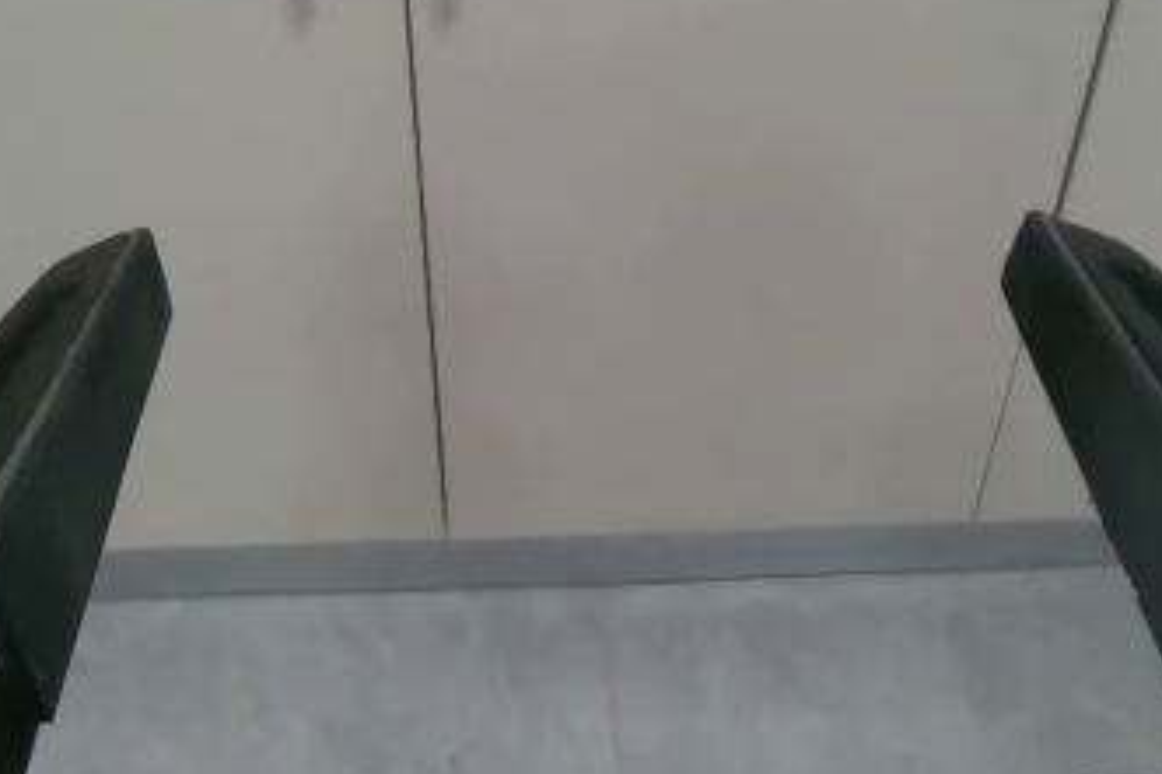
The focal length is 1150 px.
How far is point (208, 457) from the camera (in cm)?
79.8
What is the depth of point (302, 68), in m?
0.630
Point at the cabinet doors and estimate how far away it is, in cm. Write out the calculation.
Position in the image: (722, 85)
Opposite edges: (421, 101), (1076, 101)
Apparent size = 1076 - 421 = 655 px
Physical size ~ 37.9 cm
Depth = focal length * physical size / apparent size = 1150 * 37.9 / 655 = 66.5 cm
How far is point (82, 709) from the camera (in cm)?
88.4
